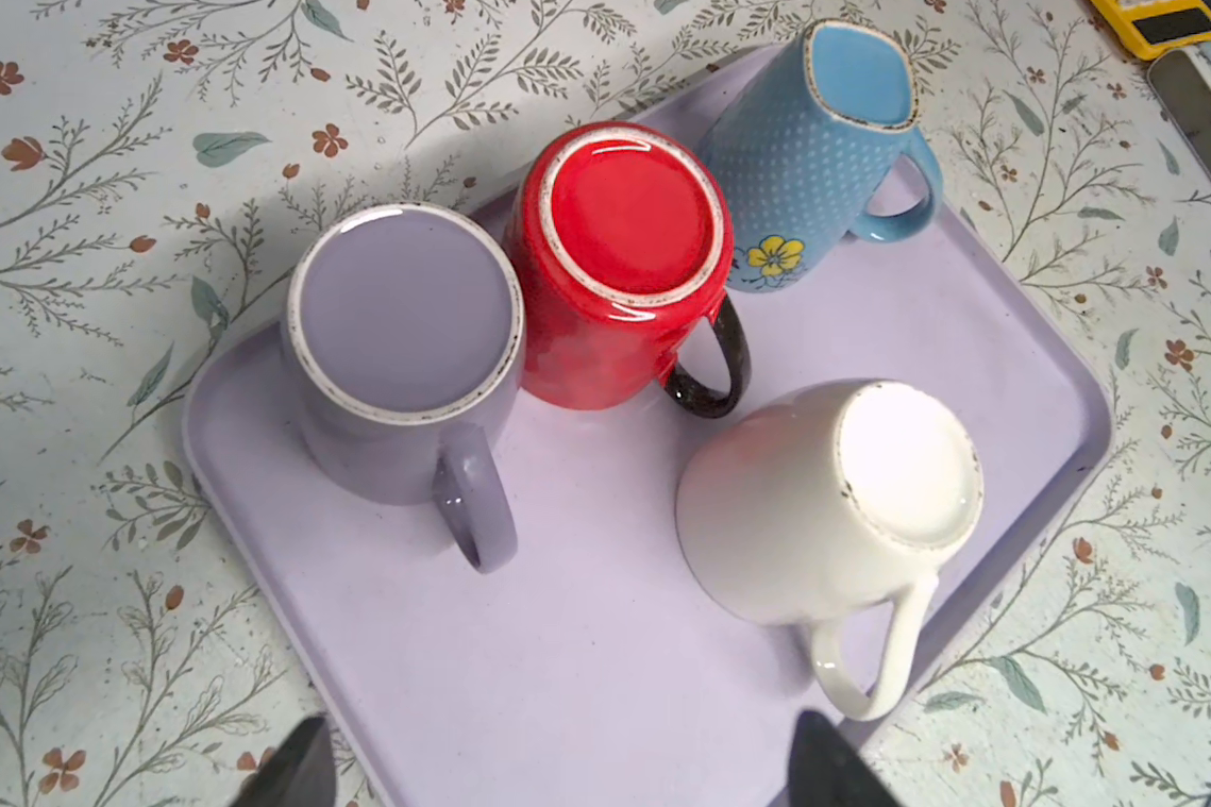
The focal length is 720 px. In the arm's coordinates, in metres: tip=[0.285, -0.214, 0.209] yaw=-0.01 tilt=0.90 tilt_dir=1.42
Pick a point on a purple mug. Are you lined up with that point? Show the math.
Purple mug: at (406, 325)
Spot straight below the gripper: (462, 715)
Error right in the image: about -0.028 m
Error up in the image: about 0.107 m
Image right, in the arm's axes = (cos(yaw), sin(yaw)) = (cos(-0.01), sin(-0.01)) = (1.000, -0.010)
Image up, in the arm's axes = (-sin(yaw), cos(yaw)) = (0.010, 1.000)
Move = error right * image right + error up * image up = -0.028 * (1.000, -0.010) + 0.107 * (0.010, 1.000) = (-0.027, 0.107) m
Goal = tip + move = (0.285, -0.214) + (-0.027, 0.107) = (0.258, -0.107) m
Length of the move = sqrt((-0.027)^2 + 0.107^2) = 0.110 m
Lined up (within 0.02 m)? 0.110 >= 0.02, so no
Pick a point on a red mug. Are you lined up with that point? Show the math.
Red mug: at (626, 248)
Spot straight below the gripper: (462, 715)
Error right in the image: about 0.047 m
Error up in the image: about 0.142 m
Image right, in the arm's axes = (cos(yaw), sin(yaw)) = (cos(-0.01), sin(-0.01)) = (1.000, -0.010)
Image up, in the arm's axes = (-sin(yaw), cos(yaw)) = (0.010, 1.000)
Move = error right * image right + error up * image up = 0.047 * (1.000, -0.010) + 0.142 * (0.010, 1.000) = (0.048, 0.142) m
Goal = tip + move = (0.285, -0.214) + (0.048, 0.142) = (0.333, -0.072) m
Length of the move = sqrt(0.048^2 + 0.142^2) = 0.150 m
Lined up (within 0.02 m)? 0.150 >= 0.02, so no
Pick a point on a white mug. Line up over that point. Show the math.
White mug: at (831, 503)
Spot straight below the gripper: (462, 715)
Error right in the image: about 0.107 m
Error up in the image: about 0.057 m
Image right, in the arm's axes = (cos(yaw), sin(yaw)) = (cos(-0.01), sin(-0.01)) = (1.000, -0.010)
Image up, in the arm's axes = (-sin(yaw), cos(yaw)) = (0.010, 1.000)
Move = error right * image right + error up * image up = 0.107 * (1.000, -0.010) + 0.057 * (0.010, 1.000) = (0.108, 0.056) m
Goal = tip + move = (0.285, -0.214) + (0.108, 0.056) = (0.393, -0.158) m
Length of the move = sqrt(0.108^2 + 0.056^2) = 0.122 m
Lined up already (within 0.02 m)? 0.122 >= 0.02, so no
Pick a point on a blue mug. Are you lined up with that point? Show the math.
Blue mug: at (810, 150)
Spot straight below the gripper: (462, 715)
Error right in the image: about 0.122 m
Error up in the image: about 0.189 m
Image right, in the arm's axes = (cos(yaw), sin(yaw)) = (cos(-0.01), sin(-0.01)) = (1.000, -0.010)
Image up, in the arm's axes = (-sin(yaw), cos(yaw)) = (0.010, 1.000)
Move = error right * image right + error up * image up = 0.122 * (1.000, -0.010) + 0.189 * (0.010, 1.000) = (0.124, 0.188) m
Goal = tip + move = (0.285, -0.214) + (0.124, 0.188) = (0.409, -0.026) m
Length of the move = sqrt(0.124^2 + 0.188^2) = 0.225 m
Lined up (within 0.02 m)? 0.225 >= 0.02, so no
